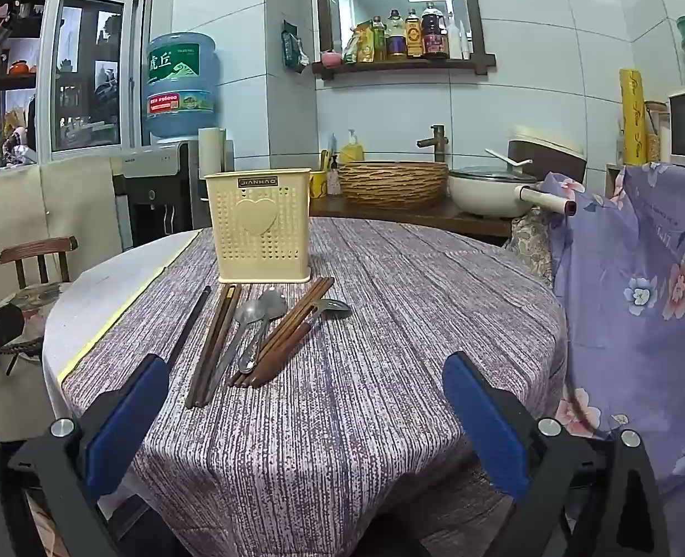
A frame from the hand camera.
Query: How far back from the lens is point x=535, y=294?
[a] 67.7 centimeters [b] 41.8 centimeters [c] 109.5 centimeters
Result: b
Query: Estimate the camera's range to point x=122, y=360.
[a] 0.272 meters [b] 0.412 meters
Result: a
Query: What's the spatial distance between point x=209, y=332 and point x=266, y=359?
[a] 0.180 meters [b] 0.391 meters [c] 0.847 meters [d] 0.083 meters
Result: d
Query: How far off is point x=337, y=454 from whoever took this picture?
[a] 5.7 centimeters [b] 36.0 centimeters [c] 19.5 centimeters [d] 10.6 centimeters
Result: c
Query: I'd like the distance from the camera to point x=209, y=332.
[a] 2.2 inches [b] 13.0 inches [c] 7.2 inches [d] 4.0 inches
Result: b
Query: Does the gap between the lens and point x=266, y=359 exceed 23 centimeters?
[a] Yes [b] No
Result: a
